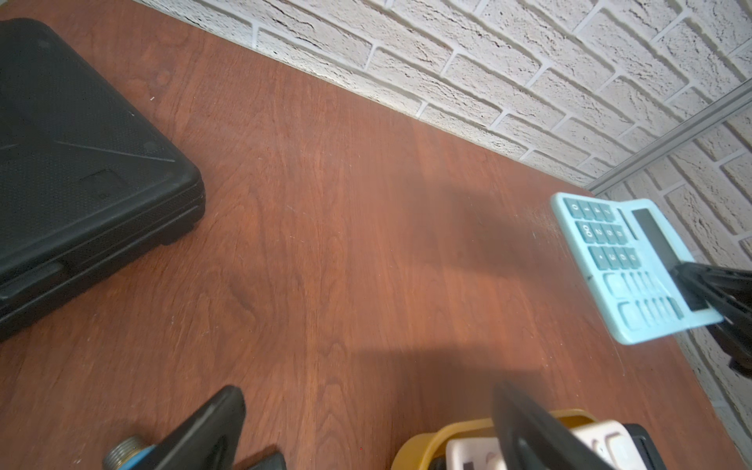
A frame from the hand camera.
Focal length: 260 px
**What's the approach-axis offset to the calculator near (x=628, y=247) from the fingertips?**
12.8 cm

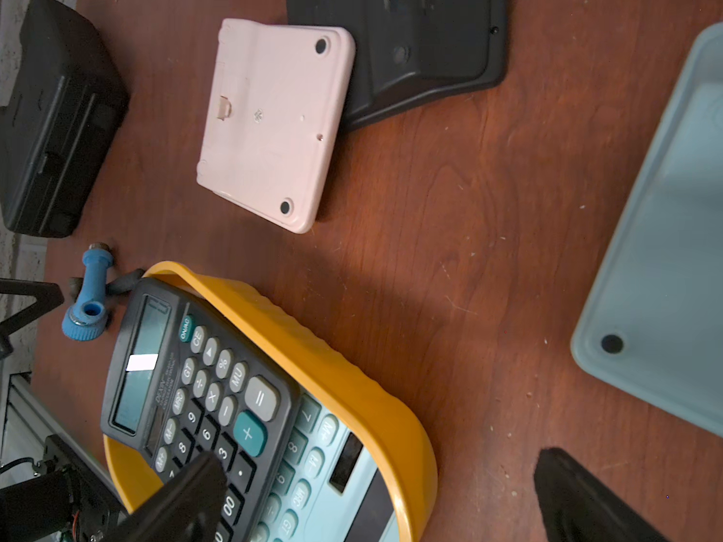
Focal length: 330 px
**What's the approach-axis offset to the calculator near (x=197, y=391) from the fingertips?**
9.3 cm

